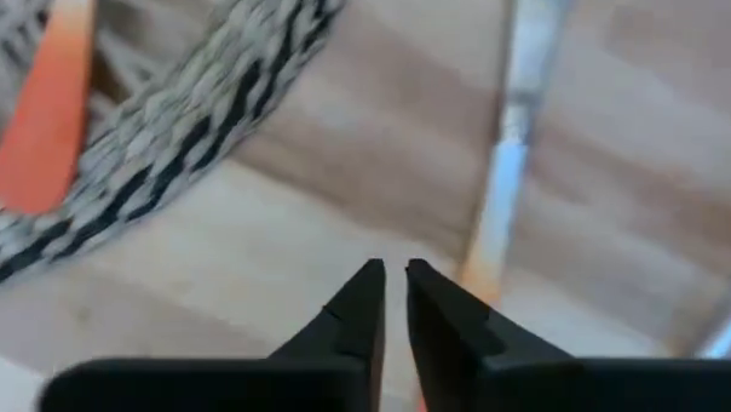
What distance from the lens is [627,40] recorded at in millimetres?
119

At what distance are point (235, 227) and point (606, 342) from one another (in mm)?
134

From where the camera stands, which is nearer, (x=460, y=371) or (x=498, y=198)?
(x=460, y=371)

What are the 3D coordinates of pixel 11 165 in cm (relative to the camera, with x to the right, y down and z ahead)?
(-11.0, -1.3, 12.1)

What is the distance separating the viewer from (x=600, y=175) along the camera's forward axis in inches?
5.00

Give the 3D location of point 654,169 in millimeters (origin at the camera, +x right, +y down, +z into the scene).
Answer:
(92, -12, 126)

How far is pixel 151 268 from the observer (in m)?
0.13

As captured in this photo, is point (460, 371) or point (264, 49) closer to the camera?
point (460, 371)

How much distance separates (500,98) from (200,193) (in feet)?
0.33

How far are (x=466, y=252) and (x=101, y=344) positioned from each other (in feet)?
0.43

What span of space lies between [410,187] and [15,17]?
130 millimetres

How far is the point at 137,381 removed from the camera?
0.03m

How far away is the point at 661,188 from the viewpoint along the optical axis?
12.8 cm

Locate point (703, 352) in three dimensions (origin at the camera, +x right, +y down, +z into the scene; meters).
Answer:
(0.118, 0.051, 0.137)

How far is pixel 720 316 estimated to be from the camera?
135 millimetres

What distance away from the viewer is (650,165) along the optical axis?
126mm

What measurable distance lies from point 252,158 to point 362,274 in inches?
2.37

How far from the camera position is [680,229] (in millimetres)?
130

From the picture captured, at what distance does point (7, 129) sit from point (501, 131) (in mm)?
152

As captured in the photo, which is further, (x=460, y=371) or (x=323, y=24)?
(x=323, y=24)

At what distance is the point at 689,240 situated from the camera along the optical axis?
131 mm
